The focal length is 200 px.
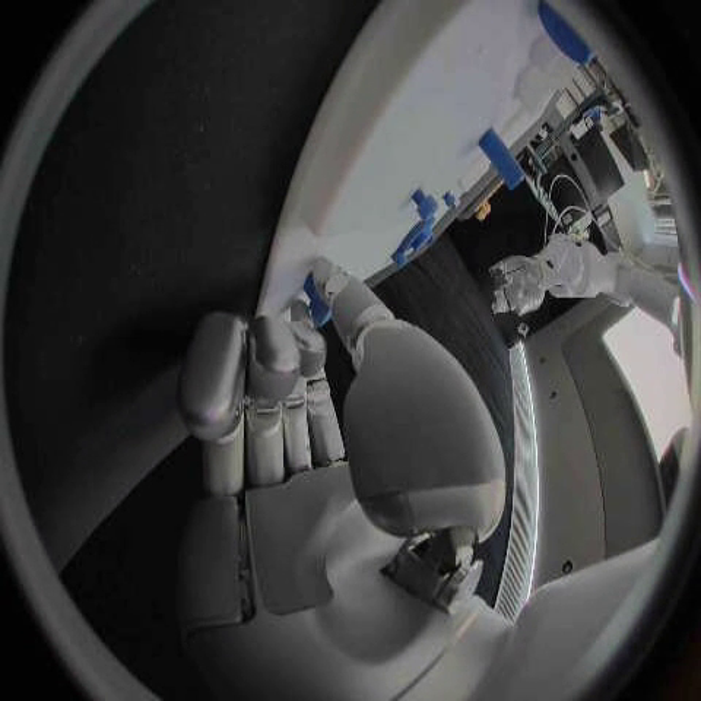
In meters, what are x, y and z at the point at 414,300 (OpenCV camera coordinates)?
(0.426, -0.240, 1.146)

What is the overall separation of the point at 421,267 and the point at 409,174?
1.440 metres

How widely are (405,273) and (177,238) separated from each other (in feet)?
4.181

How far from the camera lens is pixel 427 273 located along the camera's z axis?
138.0 cm

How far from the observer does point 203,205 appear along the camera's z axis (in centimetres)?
4.5

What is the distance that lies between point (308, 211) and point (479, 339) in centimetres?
196.6

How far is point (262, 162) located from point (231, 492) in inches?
4.21

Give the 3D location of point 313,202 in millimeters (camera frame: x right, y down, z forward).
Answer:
(-11, -43, 64)

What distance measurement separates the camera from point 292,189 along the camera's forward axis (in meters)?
0.065

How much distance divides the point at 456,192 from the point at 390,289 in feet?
2.718

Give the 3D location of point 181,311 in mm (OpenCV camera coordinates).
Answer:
(-71, -13, 68)

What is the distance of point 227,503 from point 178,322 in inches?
2.70

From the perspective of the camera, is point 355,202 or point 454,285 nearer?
point 355,202

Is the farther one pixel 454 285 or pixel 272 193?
pixel 454 285

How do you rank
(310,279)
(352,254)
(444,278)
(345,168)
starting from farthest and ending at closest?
(444,278), (352,254), (310,279), (345,168)

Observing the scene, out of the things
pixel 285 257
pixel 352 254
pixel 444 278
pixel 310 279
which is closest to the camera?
pixel 285 257

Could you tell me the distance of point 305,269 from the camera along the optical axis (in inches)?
4.64

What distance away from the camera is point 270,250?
8.7cm

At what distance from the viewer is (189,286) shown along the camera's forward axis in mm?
63

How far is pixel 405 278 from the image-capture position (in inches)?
46.38

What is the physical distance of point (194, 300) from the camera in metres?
0.071

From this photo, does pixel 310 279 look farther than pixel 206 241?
Yes

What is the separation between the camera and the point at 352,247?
143 millimetres
